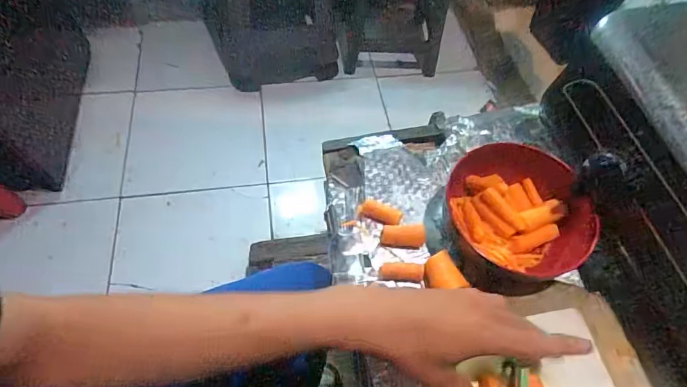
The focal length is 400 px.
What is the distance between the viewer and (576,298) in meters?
0.383

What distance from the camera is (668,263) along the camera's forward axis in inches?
14.06

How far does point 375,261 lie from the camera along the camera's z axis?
1.393ft

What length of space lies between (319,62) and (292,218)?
631mm

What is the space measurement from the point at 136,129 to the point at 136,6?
1.455 feet

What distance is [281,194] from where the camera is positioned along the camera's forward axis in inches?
48.80

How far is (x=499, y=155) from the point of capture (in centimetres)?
42.4

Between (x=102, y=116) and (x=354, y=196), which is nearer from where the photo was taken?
(x=354, y=196)

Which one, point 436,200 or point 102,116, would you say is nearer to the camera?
point 436,200

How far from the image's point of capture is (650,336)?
369 millimetres

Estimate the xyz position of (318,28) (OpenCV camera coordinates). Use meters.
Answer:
(-0.082, -0.541, 1.316)

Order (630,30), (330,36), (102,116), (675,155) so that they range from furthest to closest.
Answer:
(102,116), (330,36), (630,30), (675,155)

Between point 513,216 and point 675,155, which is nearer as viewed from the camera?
point 675,155

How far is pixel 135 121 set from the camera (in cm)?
152.4

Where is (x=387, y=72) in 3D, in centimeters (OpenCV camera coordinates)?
(16.9, -46.3, 153.8)

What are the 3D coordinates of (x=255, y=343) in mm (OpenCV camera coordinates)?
(-64, 109, 293)

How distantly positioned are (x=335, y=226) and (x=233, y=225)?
2.400ft

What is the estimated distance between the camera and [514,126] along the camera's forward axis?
0.520 m

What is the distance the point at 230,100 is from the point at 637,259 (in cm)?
132.8

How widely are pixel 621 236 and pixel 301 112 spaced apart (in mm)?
1112

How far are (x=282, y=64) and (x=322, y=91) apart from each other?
280mm

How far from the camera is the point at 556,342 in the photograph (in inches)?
11.21

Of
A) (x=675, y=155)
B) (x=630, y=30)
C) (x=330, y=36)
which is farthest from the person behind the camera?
(x=330, y=36)
